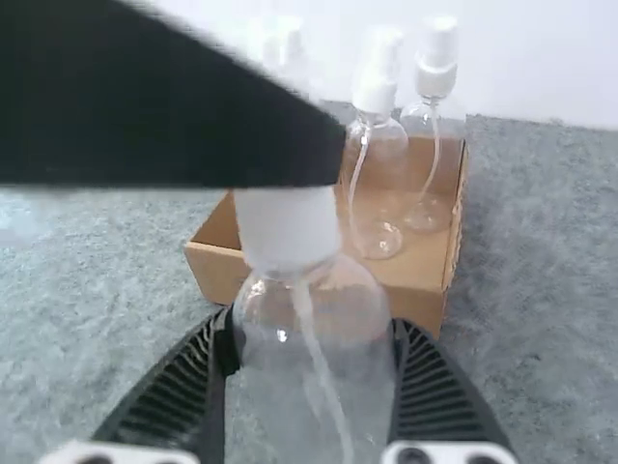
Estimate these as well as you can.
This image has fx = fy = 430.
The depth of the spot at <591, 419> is 216 millimetres.
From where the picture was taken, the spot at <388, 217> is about 344 millimetres away.
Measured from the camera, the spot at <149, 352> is 275 millimetres away.
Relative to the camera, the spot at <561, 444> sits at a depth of 209 millimetres.
